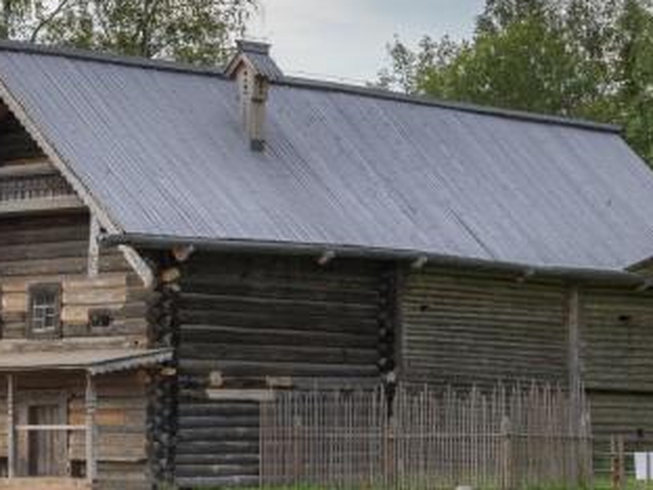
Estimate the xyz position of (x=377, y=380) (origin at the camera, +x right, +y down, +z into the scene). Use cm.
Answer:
(96, 252, 3812)

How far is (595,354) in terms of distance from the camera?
1667 inches

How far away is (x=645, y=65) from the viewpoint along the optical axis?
2239 inches

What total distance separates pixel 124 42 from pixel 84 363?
19.6m

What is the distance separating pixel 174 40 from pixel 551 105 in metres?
25.1

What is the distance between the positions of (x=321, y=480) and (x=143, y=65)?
9737mm

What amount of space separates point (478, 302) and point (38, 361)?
978 cm

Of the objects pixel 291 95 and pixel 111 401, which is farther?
pixel 291 95

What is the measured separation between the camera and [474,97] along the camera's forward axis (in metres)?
74.0

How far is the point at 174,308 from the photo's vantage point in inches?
1392

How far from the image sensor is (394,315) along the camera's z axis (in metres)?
38.4

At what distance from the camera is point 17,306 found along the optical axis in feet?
125

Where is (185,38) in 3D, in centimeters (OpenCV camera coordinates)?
(-365, -532, 5274)

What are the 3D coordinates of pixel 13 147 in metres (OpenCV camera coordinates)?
(-5.89, -1.83, 38.32)

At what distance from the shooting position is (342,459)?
34683 mm

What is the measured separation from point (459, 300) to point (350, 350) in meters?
2.92

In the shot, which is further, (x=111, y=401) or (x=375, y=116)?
(x=375, y=116)

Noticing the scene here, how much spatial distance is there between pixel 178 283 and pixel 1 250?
499 cm

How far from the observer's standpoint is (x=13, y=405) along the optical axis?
35.8 metres

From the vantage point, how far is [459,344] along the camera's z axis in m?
39.6
